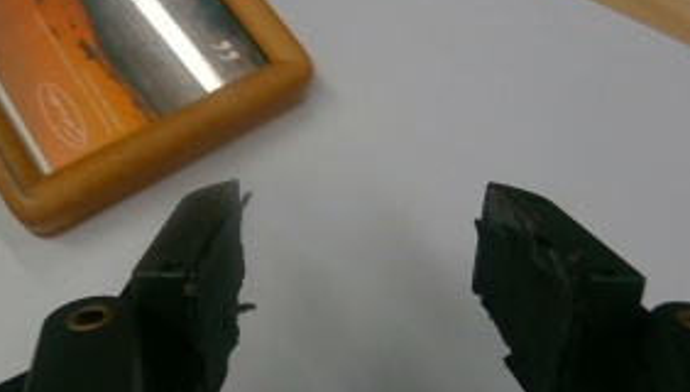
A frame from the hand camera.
Check whether the distance from the camera to the point at (311, 233) is below 40 centimetres. True or false? true
Check whether the distance from the camera to the point at (373, 94) is below 30 centimetres. True or false? true
Check whether the distance from the camera to the point at (182, 148) is below 45 centimetres. True or false? true
Check whether the distance from the camera to the point at (121, 368) is below 10 centimetres. True or false? true
Check whether the distance from the camera to the point at (649, 339) is below 3 centimetres. True or false? false
Check whether the distance from the camera to the point at (441, 89) is below 14 centimetres. True or false? false
Give the depth of the point at (123, 378) relative to the camera. Answer in a sentence. Relative to the camera, the point at (123, 378) sits at a depth of 5.7 centimetres.
